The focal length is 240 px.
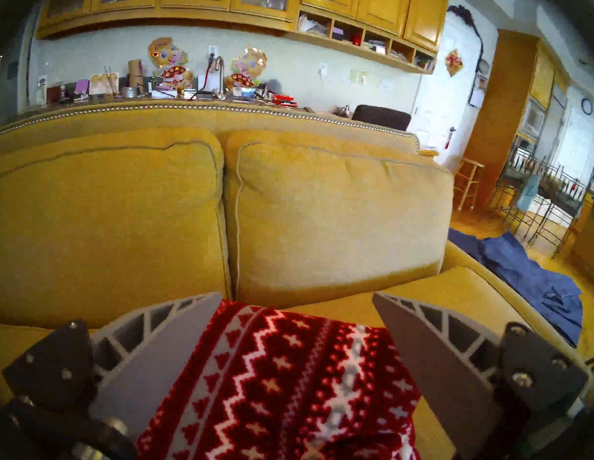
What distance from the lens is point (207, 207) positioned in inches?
16.14

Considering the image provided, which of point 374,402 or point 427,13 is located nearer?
point 374,402

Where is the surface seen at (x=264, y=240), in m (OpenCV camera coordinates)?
(-0.061, 0.019, 0.452)

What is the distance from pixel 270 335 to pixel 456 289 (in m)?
0.482

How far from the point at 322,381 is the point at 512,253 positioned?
2.781 meters

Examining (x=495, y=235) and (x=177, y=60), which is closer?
(x=177, y=60)

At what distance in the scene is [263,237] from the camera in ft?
1.481

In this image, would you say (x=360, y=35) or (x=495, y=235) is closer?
(x=360, y=35)

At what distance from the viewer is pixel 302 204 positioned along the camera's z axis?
0.453 meters

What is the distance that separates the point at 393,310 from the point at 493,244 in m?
2.738

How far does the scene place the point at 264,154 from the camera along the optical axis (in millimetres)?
431

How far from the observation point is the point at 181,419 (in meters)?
0.117

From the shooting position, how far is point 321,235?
469mm

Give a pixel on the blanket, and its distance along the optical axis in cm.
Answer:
[282, 377], 14.7 cm

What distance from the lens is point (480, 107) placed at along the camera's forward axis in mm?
2630

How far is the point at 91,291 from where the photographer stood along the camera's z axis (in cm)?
31.1

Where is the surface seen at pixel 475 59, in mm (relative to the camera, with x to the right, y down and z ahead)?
(2107, -2009, 2240)

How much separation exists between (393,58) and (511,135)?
75.81 inches
